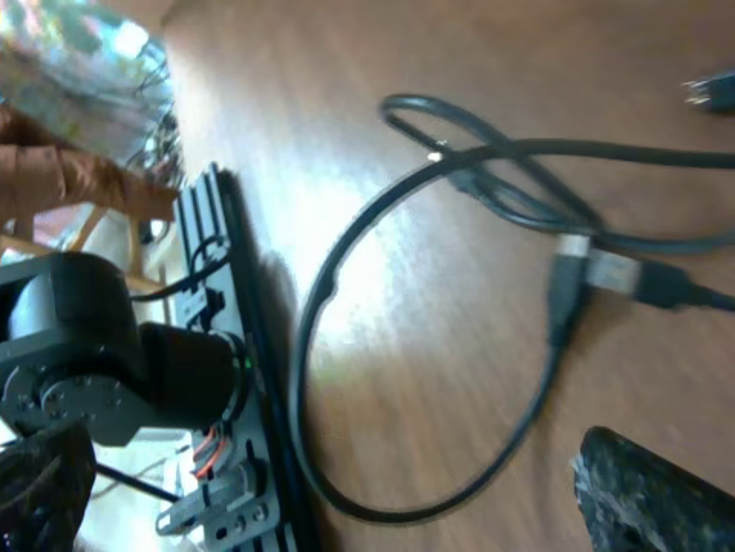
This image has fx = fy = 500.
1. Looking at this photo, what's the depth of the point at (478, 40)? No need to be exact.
32 centimeters, roughly.
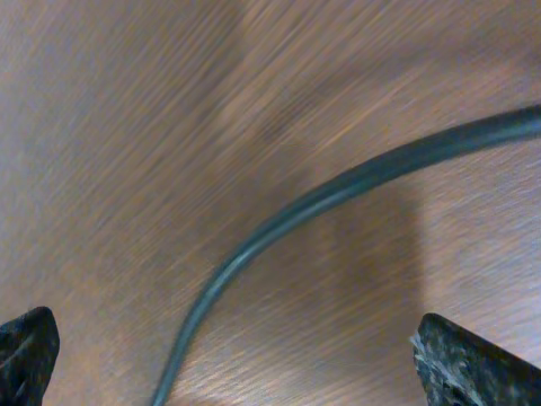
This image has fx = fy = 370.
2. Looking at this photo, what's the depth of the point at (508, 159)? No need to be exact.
11 centimeters, roughly.
